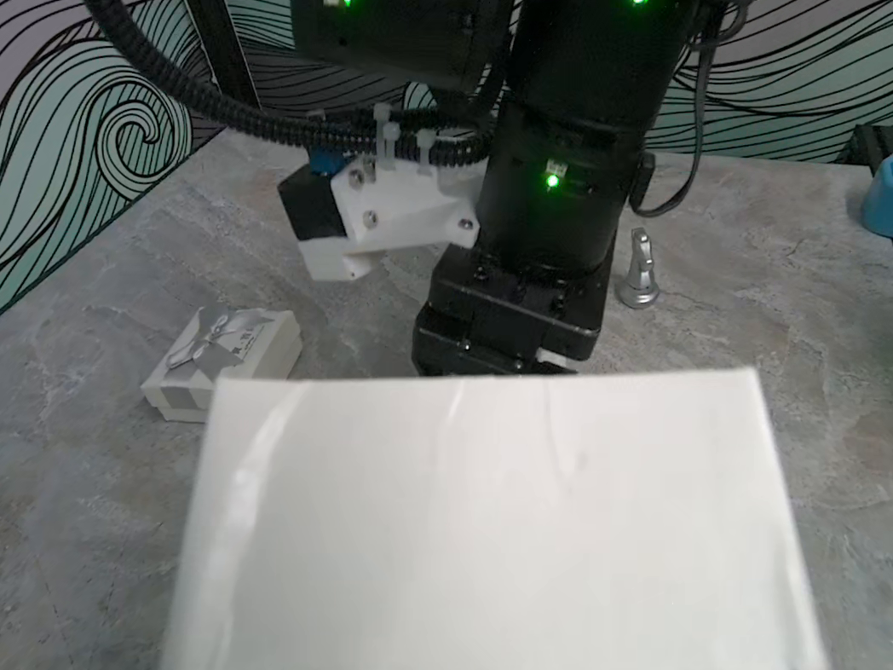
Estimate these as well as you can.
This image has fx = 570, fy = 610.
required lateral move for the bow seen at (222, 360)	left
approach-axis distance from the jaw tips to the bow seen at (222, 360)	25.7 centimeters
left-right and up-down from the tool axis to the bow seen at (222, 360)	17.4 centimeters left, then 10.8 centimeters down
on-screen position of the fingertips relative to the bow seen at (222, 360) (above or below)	below
